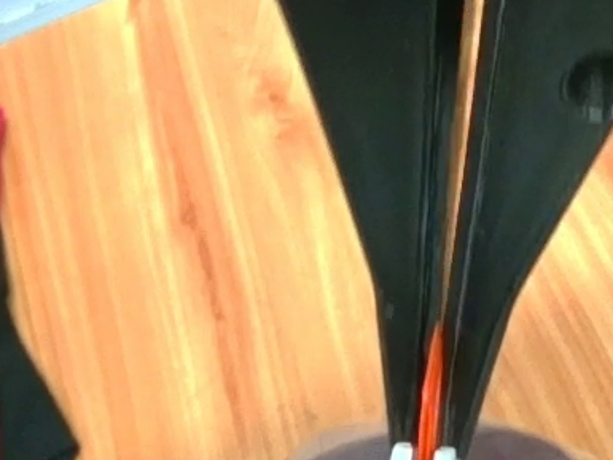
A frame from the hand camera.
Prompt: Compared with the surface at (462, 112), is the surface at (117, 370) farther from the camera?
Response: Yes

Prompt: Compared with the surface at (416, 53), is the surface at (222, 433) farther from the camera?
Response: Yes

Prompt: Compared with the surface at (405, 132), is the surface at (171, 258) farther from the camera?
Response: Yes

Prompt: At what distance from the camera does the surface at (378, 212) appear?
Response: 139 mm

Prompt: What's the spatial distance between the surface at (117, 370) and the surface at (462, 112)?
Response: 357 mm

Prompt: how far apart the surface at (416, 53) and the surface at (378, 212)
Response: 26 mm

